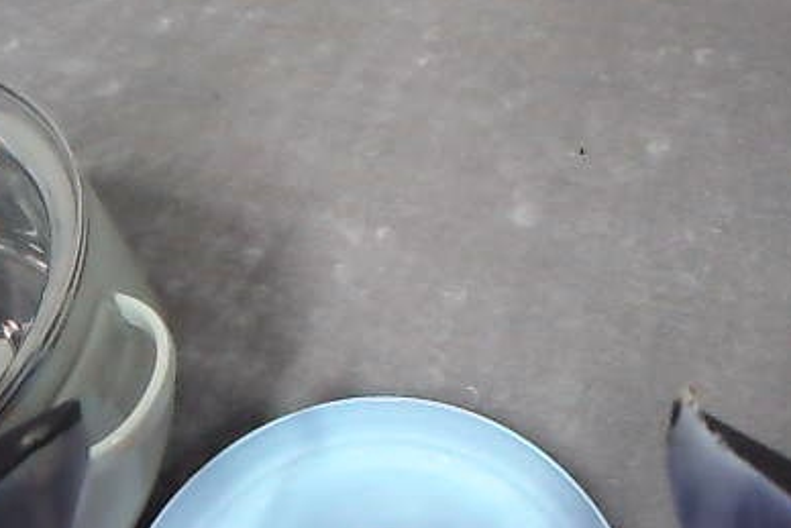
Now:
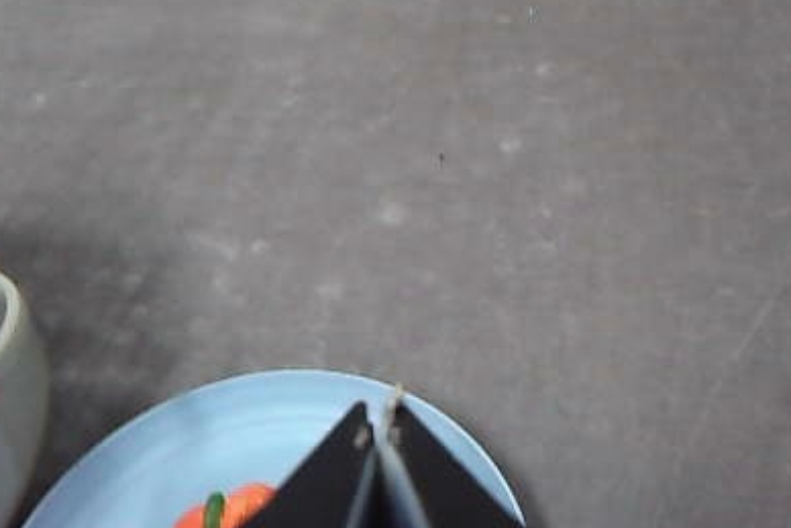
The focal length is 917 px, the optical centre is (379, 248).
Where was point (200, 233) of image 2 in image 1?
[324, 208]
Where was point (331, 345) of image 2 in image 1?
[452, 360]
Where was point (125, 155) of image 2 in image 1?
[250, 104]
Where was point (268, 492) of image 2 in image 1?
out of view
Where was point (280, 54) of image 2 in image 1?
out of view
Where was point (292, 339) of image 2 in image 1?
[413, 346]
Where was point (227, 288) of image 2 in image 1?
[349, 277]
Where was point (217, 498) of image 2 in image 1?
out of view
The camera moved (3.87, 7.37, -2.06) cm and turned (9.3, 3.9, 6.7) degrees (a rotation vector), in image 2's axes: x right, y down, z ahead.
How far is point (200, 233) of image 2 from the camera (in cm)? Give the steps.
Match in image 1: (324, 208)
Lens distortion: small
With the camera's turn undone = (324, 208) rotated by (-9.3, -3.9, -6.7) degrees = (265, 368)
Disparity in y = 368 - 233 = 135 px
Pixels from centre = 368 - 248 = 120 px
Depth = (focal length × move down - pixels from centre × move ahead) / disparity = (917 × 7.37 - 120 × (-2.06)) / 135 = (6758.29 - (-247.2)) / 135 = 7005.49 / 135 = 51.9 cm
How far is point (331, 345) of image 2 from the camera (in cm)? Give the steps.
Match in image 1: (452, 360)
Lens distortion: small
With the camera's turn undone = (452, 360) rotated by (-9.3, -3.9, -6.7) degrees = (413, 508)
Disparity in y = 508 - 345 = 163 px
Pixels from centre = 508 - 248 = 260 px
Depth = (focal length × move down - pixels from centre × move ahead) / disparity = (917 × 7.37 - 260 × (-2.06)) / 163 = (6758.29 - (-535.6)) / 163 = 7293.89 / 163 = 44.7 cm
